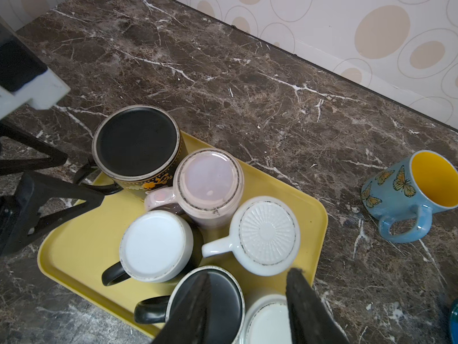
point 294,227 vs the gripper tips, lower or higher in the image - higher
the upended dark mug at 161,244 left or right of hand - left
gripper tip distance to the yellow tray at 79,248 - 31.7 centimeters
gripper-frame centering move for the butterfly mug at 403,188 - right by 23.3 centimeters, down by 6.4 centimeters
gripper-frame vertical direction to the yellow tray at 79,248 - down
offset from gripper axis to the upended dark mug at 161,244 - left by 9.4 centimeters, down by 7.3 centimeters
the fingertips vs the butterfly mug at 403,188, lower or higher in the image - lower
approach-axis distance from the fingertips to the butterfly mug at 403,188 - 18.1 centimeters
